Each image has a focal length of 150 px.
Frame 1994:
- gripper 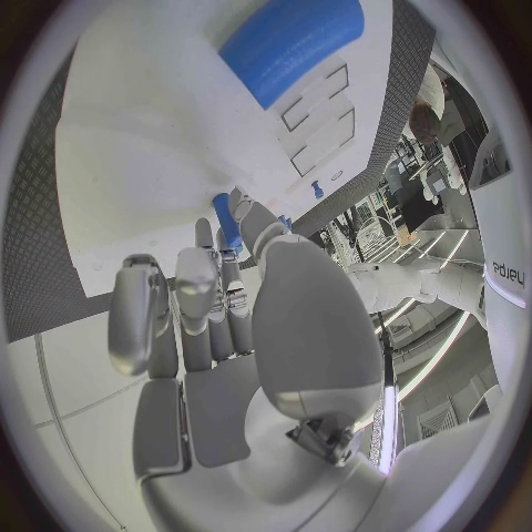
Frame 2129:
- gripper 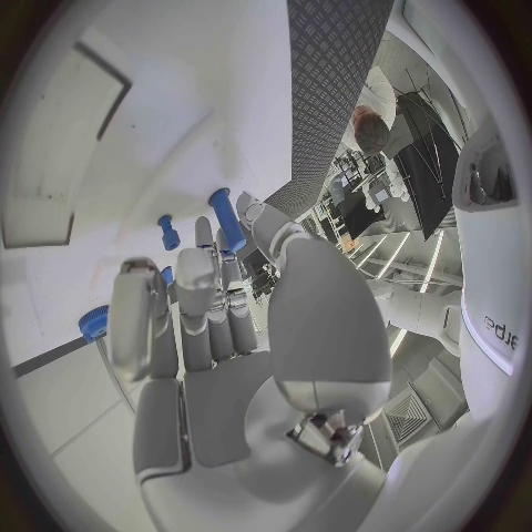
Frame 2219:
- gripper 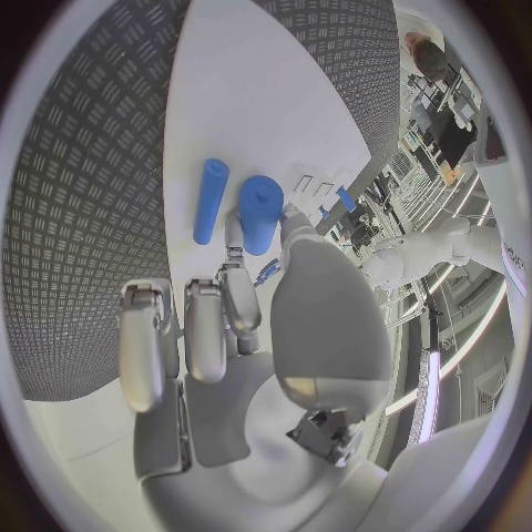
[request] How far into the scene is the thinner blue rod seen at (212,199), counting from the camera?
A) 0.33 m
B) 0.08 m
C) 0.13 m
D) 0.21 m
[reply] B)
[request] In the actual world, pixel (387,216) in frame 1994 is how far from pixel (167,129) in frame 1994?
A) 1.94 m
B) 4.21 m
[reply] B)
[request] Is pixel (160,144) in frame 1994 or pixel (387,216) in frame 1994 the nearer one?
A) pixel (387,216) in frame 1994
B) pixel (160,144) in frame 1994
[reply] B)
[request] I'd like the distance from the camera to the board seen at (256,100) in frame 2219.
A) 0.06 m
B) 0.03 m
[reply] A)
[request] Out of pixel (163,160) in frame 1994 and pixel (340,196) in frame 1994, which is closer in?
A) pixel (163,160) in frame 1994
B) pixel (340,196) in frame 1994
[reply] A)
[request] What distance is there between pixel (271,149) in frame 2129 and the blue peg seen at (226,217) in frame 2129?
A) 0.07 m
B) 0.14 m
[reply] A)
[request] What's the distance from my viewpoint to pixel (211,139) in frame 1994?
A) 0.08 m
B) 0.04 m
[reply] A)
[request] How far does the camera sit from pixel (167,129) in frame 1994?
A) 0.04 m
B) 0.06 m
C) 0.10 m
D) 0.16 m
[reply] B)
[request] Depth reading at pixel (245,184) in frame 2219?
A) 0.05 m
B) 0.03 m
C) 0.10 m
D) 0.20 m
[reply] C)
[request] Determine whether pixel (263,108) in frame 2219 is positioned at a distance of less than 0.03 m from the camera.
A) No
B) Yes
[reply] A)
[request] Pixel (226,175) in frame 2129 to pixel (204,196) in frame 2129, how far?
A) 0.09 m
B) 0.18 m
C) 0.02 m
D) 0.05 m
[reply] C)
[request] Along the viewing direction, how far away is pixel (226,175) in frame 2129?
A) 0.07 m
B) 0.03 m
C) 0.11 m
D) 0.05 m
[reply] C)
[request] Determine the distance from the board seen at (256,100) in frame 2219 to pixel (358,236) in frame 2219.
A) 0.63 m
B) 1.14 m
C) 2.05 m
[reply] C)
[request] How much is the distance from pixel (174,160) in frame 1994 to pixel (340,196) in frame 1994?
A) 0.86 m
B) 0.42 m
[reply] B)
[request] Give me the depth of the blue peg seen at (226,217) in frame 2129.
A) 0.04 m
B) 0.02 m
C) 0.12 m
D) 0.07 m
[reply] C)
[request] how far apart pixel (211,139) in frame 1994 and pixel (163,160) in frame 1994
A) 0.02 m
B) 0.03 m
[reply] B)
